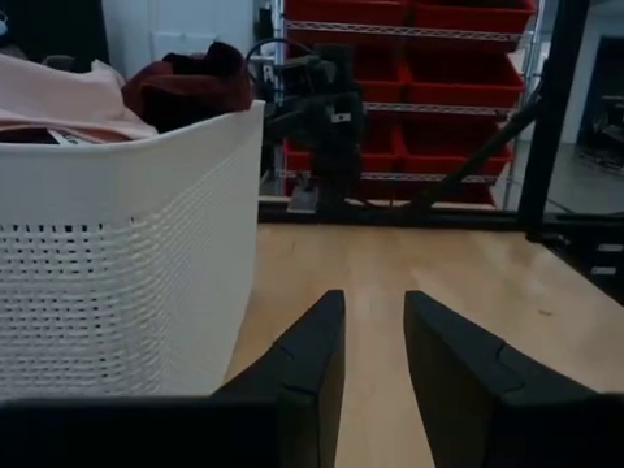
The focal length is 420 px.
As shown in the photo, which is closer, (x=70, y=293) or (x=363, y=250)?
(x=70, y=293)

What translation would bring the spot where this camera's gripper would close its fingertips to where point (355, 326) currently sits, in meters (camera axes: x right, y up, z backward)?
(0.029, -0.079, -0.336)

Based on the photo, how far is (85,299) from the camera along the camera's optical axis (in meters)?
0.150

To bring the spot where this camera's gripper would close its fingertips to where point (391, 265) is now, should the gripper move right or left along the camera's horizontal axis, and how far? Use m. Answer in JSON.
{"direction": "right", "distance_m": 0.097}

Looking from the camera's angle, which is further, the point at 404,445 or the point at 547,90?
the point at 547,90

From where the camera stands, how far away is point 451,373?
7.3 centimetres

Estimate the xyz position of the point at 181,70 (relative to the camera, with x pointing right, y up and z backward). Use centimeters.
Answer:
(-8.8, 11.1, -29.3)

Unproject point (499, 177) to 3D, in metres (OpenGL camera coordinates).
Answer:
(0.983, 0.295, -2.136)

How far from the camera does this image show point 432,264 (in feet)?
1.980

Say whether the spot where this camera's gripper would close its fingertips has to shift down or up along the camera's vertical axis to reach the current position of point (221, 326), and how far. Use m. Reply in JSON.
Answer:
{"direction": "down", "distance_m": 0.051}

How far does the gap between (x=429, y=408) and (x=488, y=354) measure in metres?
0.024

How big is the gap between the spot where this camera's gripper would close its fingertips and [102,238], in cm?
9.7

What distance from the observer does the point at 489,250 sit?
25.98 inches

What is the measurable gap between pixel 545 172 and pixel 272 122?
0.499 metres

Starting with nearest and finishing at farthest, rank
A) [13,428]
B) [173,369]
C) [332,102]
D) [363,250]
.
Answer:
[13,428]
[173,369]
[332,102]
[363,250]

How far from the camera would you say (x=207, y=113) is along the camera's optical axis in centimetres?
27.4

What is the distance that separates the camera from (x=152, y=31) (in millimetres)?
4475

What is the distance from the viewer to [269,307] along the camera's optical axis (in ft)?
1.570

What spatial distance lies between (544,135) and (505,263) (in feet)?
0.830

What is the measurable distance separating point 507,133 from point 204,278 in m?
0.632

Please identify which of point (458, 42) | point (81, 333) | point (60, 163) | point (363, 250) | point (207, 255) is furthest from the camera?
point (458, 42)

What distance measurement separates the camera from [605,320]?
0.457 meters

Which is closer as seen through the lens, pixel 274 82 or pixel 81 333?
pixel 81 333

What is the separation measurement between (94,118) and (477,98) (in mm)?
2091

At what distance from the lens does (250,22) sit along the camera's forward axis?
14.674 feet

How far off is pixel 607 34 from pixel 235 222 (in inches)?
246.38

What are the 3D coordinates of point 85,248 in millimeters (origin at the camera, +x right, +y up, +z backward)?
(-74, -5, -143)
